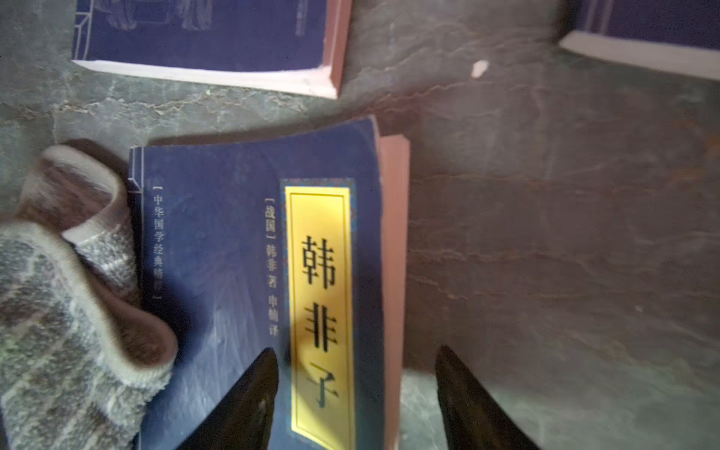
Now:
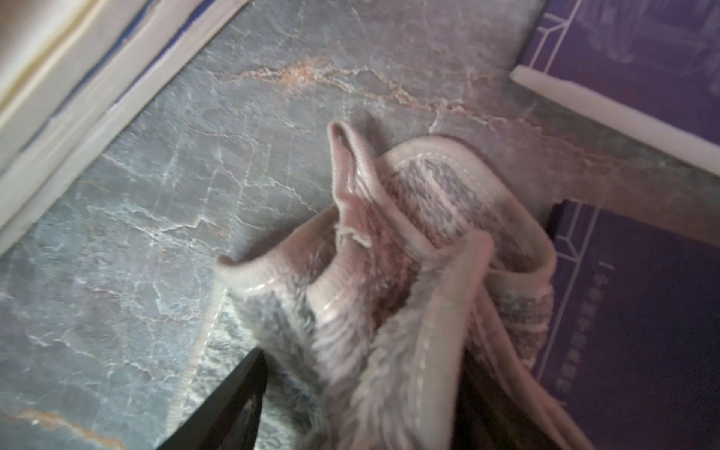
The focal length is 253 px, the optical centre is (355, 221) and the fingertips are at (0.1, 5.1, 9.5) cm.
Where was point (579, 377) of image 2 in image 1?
[165, 275]
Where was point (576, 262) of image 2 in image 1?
[141, 193]
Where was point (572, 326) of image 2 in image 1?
[153, 240]
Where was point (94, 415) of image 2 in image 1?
out of view
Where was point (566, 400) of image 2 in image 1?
[161, 294]
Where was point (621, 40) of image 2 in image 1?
[128, 11]
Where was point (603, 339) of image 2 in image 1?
[173, 242]
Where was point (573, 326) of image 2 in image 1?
[153, 240]
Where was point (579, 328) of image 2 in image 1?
[156, 240]
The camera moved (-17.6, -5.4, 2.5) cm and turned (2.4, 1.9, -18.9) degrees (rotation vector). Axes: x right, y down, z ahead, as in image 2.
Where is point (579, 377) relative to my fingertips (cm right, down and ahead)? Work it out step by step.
Same point in image 1: (165, 275)
Lens distortion: small
Without the rotation = (165, 275) rotated by (-2.4, -1.9, 18.9) degrees = (141, 219)
Parallax in x = 141 - 579 = -438 px
Pixels from centre = 141 - 355 = -214 px
Depth = (focal length * move right - pixels from centre * move ahead) / parallax = (253 * (-17.6) - (-214) * 2.5) / (-438) = (-4452.8 - (-535)) / (-438) = -3917.8 / (-438) = 8.9 cm
Right of the camera ≈ 8.0 cm
Down from the camera ≈ 5.2 cm
From the fingertips = (right, down, depth) - fingertips = (8.0, 5.2, 8.9) - (0.1, 5.1, 9.5) = (7.9, 0.1, -0.6) cm
Between the fingers? no
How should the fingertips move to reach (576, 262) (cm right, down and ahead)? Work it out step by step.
Same point in image 1: (141, 193)
Lens distortion: small
Without the rotation = (141, 193) rotated by (-2.4, -1.9, 18.9) degrees = (148, 133)
Parallax in x = 148 - 576 = -428 px
Pixels from centre = 148 - 355 = -207 px
Depth = (focal length * move right - pixels from centre * move ahead) / parallax = (253 * (-17.6) - (-207) * 2.5) / (-428) = (-4452.8 - (-517.5)) / (-428) = -3935.3 / (-428) = 9.2 cm
Right of the camera = (x - centre x) * depth / focal length = (576 - 355) * 9.2 / 253 = 8.0 cm
Down from the camera = (y - centre y) * depth / focal length = (262 - 221) * 9.2 / 253 = 1.5 cm
From the fingertips = (right, down, depth) - fingertips = (8.0, 1.5, 9.2) - (0.1, 5.1, 9.5) = (7.9, -3.6, -0.3) cm
Between the fingers? no
